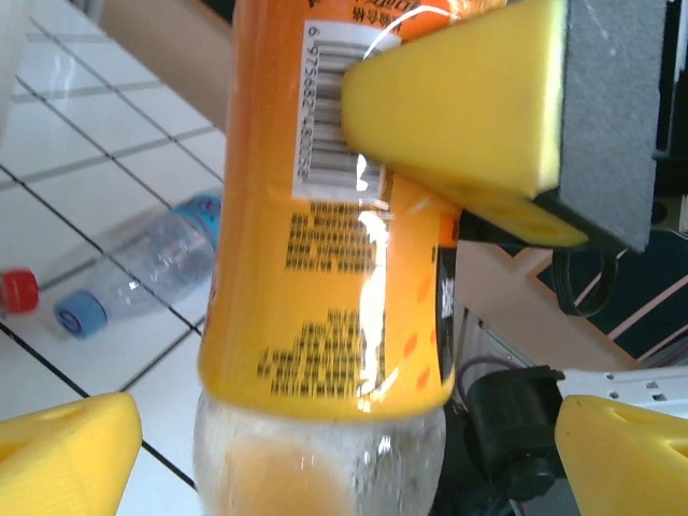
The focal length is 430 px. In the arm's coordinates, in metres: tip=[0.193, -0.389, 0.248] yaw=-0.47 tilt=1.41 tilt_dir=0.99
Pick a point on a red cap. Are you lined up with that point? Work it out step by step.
Red cap: pixel (17, 284)
Where the gripper would land if lowered straight down: (348, 415)
Offset right in the picture ≈ -0.125 m
Offset up in the picture ≈ 0.147 m
Picture right, in the arm's axes = (cos(yaw), sin(yaw)) = (cos(-0.47), sin(-0.47)) = (0.892, -0.453)
Picture up, in the arm's axes = (-sin(yaw), cos(yaw)) = (0.453, 0.892)
Move = offset right × picture right + offset up × picture up = -0.125 × (0.892, -0.453) + 0.147 × (0.453, 0.892) = (-0.045, 0.188) m
Goal = tip + move = (0.193, -0.389) + (-0.045, 0.188) = (0.148, -0.201) m
Distance to move = √((-0.045)² + 0.188²) = 0.193 m
Lined up (within 0.02 m)? 0.193 ≥ 0.02, so no
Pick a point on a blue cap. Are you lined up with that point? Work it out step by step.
Blue cap: pixel (80, 312)
Where the gripper would land if lowered straight down: (348, 415)
Offset right in the picture ≈ -0.086 m
Offset up in the picture ≈ 0.145 m
Picture right, in the arm's axes = (cos(yaw), sin(yaw)) = (cos(-0.47), sin(-0.47)) = (0.892, -0.453)
Picture up, in the arm's axes = (-sin(yaw), cos(yaw)) = (0.453, 0.892)
Move = offset right × picture right + offset up × picture up = -0.086 × (0.892, -0.453) + 0.145 × (0.453, 0.892) = (-0.011, 0.168) m
Goal = tip + move = (0.193, -0.389) + (-0.011, 0.168) = (0.182, -0.221) m
Distance to move = √((-0.011)² + 0.168²) = 0.168 m
Lined up (within 0.02 m)? 0.168 ≥ 0.02, so no
